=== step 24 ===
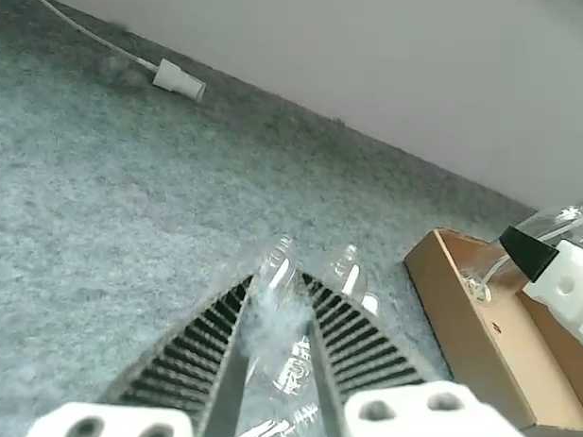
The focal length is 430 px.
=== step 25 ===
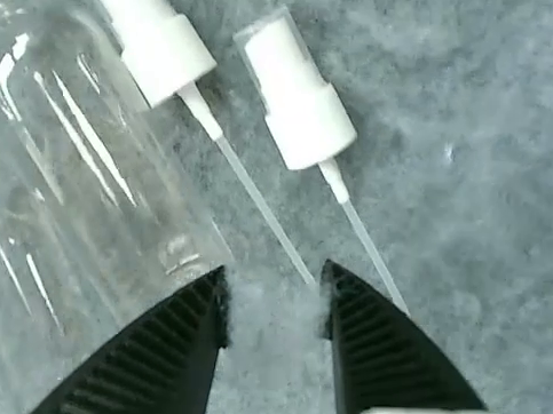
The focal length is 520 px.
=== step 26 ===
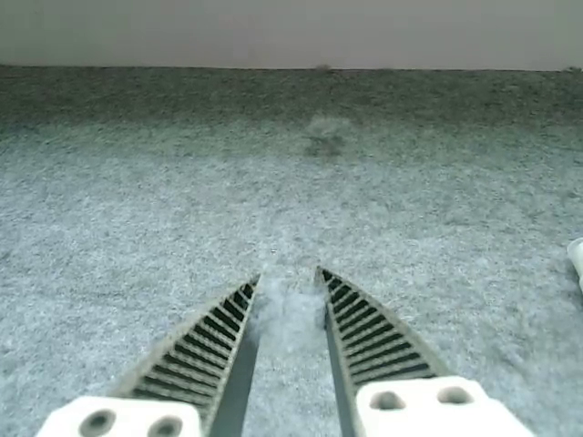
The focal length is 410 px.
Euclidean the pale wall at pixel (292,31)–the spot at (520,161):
9.7 in
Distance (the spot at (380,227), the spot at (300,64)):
9.5 in
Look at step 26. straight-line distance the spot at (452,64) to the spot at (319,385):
13.9 in
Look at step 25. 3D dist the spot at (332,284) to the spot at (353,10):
3.2 in
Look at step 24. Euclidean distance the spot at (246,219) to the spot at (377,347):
8.5 in
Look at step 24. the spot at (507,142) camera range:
21.4 in
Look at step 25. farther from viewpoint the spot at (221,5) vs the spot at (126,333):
the spot at (221,5)
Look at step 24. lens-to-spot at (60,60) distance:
12.6 in
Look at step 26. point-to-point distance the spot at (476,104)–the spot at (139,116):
12.1 in
